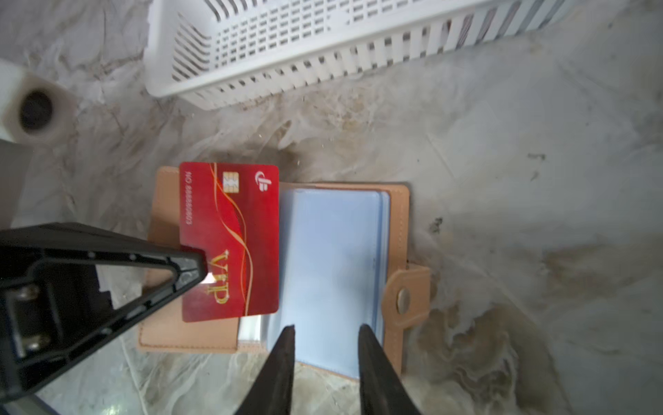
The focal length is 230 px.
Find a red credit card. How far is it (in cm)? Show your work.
Position in the image: (229, 195)
Edge pixels: (180, 242), (278, 242)
Apparent size = 278 - 180 = 98 px
True size ≈ 5.3 cm
Distance from the camera = focal length * true size / apparent size = 230 * 5.3 / 98 = 12.4 cm
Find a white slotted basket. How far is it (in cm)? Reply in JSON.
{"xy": [229, 52], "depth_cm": 19.6}
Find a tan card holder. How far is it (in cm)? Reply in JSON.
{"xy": [166, 334], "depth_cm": 14.5}
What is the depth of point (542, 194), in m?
0.115
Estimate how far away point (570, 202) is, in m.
0.111
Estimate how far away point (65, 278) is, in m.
0.107
